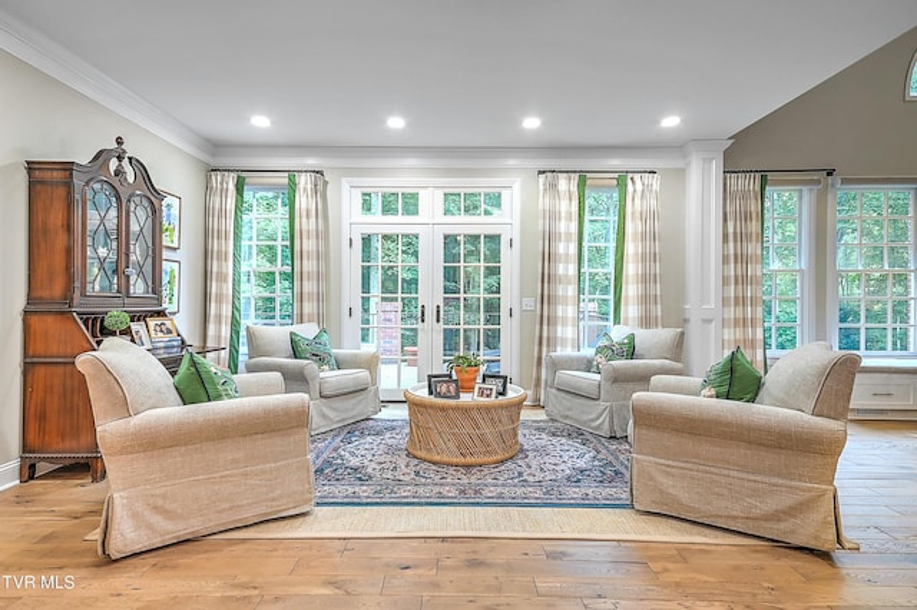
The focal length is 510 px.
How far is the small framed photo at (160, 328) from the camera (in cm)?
373.4
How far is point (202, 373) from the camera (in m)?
2.53
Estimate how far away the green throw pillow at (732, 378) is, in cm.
259.4
